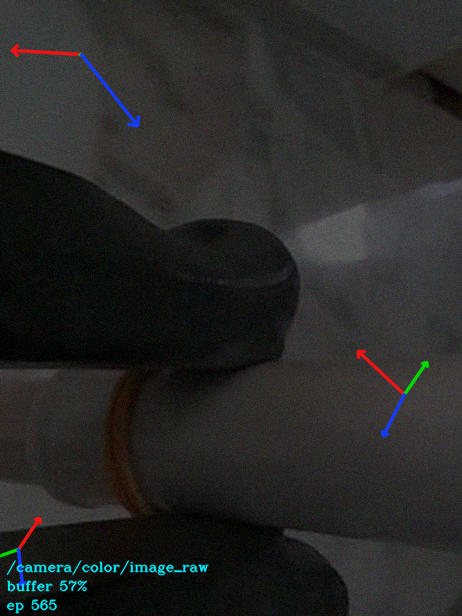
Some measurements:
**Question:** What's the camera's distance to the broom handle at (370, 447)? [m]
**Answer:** 0.079 m, roughly.

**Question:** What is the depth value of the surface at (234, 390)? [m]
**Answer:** 0.090 m, roughly.

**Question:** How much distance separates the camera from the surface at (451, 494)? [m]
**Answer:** I'd say 0.072 m.

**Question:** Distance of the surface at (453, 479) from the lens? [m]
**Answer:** 0.071 m or so.

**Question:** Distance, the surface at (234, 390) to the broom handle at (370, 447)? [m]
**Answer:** I get 0.018 m.

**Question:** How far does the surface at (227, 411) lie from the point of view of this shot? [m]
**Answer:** About 0.089 m from the camera.

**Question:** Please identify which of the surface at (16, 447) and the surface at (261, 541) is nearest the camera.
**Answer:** The surface at (261, 541) is the nearer one.

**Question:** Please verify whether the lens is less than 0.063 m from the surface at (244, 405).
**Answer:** No.

